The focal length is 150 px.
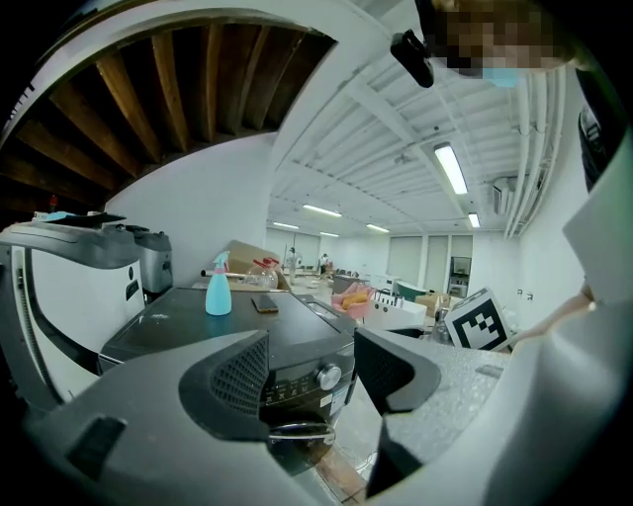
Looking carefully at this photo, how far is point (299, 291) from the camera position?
511.9 cm

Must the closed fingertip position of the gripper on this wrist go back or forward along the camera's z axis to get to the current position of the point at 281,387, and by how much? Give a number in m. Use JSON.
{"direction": "forward", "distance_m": 0.124}

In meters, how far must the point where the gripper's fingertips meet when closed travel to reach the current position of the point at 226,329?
0.362

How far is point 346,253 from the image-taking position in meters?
6.133

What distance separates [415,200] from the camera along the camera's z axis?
120.03 inches

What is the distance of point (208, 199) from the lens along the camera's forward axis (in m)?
1.300

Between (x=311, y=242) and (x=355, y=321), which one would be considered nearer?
(x=355, y=321)

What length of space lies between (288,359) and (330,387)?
0.142 meters

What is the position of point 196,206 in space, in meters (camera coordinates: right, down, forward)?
(-1.208, -0.475, 1.233)

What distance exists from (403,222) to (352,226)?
6.146 feet

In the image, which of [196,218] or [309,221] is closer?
[196,218]

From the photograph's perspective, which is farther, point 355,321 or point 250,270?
point 355,321

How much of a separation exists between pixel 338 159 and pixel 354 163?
0.286 meters

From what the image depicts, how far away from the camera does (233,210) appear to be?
4.943ft

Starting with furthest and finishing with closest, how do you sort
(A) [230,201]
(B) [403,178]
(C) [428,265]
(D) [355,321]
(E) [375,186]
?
(C) [428,265] > (E) [375,186] > (B) [403,178] > (A) [230,201] > (D) [355,321]

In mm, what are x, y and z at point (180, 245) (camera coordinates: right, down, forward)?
(-1344, -70, 1178)

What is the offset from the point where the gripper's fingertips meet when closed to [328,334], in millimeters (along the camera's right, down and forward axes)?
(32, 183, 282)

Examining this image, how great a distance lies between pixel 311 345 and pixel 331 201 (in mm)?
4212

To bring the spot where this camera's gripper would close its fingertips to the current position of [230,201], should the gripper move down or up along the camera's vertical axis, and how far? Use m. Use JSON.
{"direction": "up", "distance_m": 0.626}

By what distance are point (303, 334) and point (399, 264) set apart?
5.868 m

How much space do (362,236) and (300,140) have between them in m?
5.004

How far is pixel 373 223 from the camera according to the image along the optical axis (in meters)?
5.209

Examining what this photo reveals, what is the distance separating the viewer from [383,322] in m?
2.697

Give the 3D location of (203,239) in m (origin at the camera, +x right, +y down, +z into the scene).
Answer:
(-1.158, -0.134, 1.318)

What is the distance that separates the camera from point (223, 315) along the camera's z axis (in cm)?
40.2

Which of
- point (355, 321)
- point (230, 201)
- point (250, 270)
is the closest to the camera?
point (250, 270)

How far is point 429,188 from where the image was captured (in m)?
2.391
